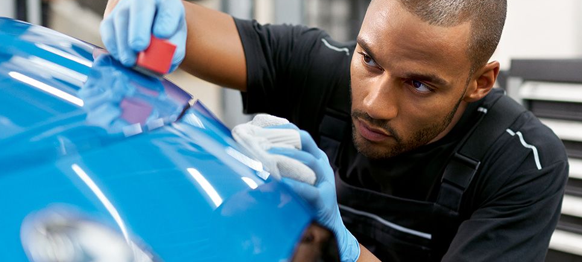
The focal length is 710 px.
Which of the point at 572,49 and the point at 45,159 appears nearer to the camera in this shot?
the point at 45,159

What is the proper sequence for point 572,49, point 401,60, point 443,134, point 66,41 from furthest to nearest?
point 572,49 > point 443,134 > point 401,60 > point 66,41

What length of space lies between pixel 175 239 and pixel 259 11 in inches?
203

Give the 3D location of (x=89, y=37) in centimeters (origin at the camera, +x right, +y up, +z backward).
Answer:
(-145, 67, -516)

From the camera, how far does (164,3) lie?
1.10 meters

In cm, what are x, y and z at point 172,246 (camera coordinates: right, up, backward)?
(-9, -8, -51)

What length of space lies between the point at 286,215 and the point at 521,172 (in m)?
0.62

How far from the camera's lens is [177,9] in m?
1.12

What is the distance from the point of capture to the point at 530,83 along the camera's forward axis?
84.4 inches

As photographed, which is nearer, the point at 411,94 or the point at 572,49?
the point at 411,94

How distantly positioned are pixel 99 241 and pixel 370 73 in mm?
674

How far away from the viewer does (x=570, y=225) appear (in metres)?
2.06

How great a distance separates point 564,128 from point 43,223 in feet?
6.13

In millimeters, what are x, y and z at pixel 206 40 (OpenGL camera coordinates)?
(-151, 162, -1283)

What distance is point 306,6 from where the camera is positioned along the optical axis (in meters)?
4.12

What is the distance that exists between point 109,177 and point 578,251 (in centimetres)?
177

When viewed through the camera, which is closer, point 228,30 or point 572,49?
point 228,30

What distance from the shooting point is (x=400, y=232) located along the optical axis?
1.22 meters

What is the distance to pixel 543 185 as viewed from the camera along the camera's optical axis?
114cm

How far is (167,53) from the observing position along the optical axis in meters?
0.91

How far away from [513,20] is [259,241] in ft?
16.9

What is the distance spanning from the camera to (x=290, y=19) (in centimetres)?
405

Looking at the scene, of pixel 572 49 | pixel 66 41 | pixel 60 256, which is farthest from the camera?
pixel 572 49
